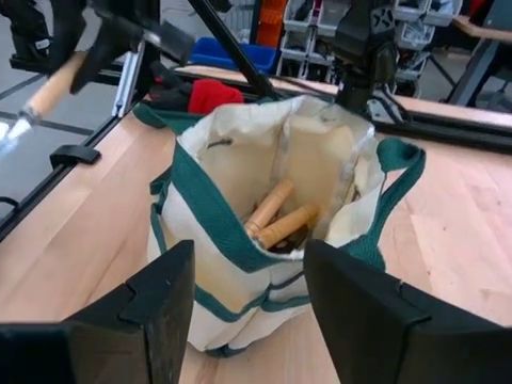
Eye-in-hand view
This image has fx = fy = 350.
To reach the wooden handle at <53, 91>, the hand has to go left.
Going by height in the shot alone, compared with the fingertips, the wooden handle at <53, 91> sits higher.
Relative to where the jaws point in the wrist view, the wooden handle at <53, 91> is 1.3 inches up.
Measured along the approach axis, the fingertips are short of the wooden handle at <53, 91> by 8.5 inches.
